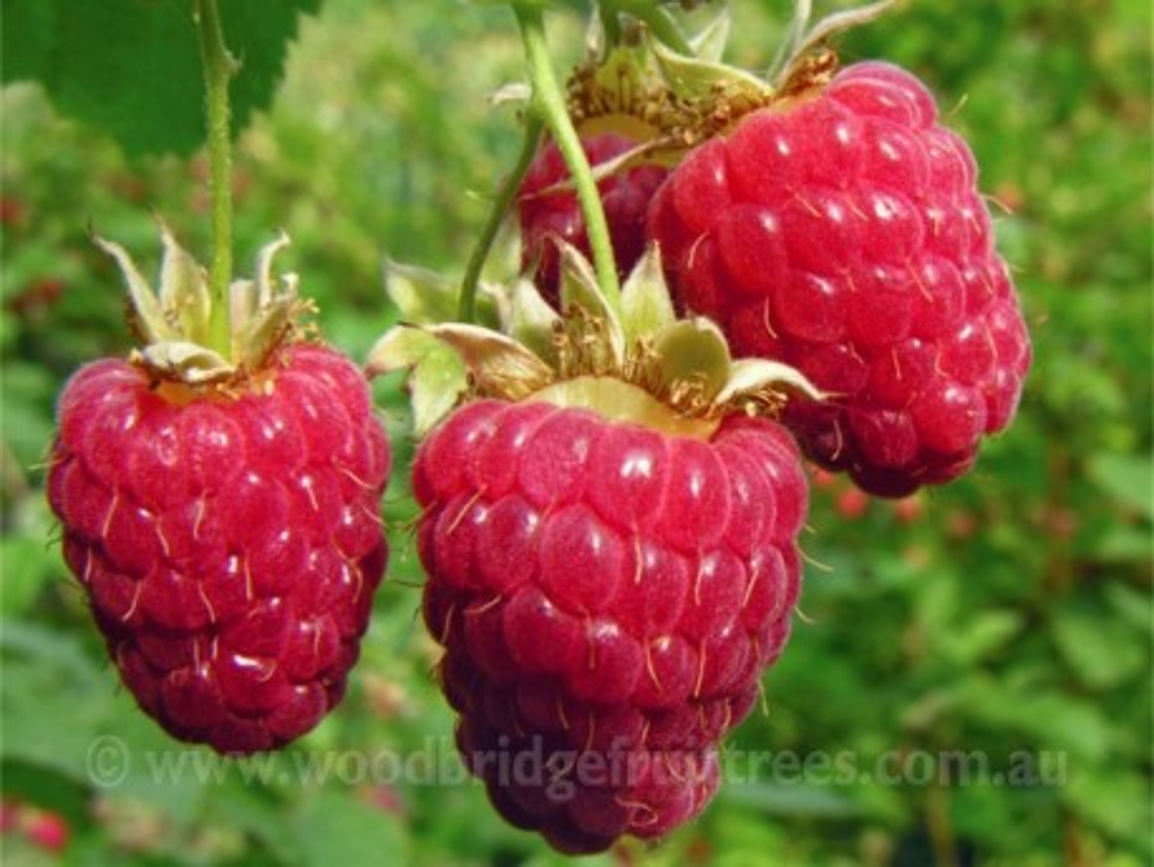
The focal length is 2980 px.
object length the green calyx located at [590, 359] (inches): 1.0
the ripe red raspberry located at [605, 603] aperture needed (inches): 0.9
